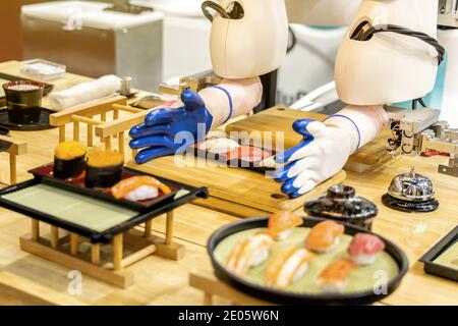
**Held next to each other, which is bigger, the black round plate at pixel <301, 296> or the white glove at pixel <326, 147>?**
the black round plate

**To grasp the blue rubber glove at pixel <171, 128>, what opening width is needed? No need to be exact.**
0.1m

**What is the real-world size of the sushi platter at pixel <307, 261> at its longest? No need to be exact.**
0.3m

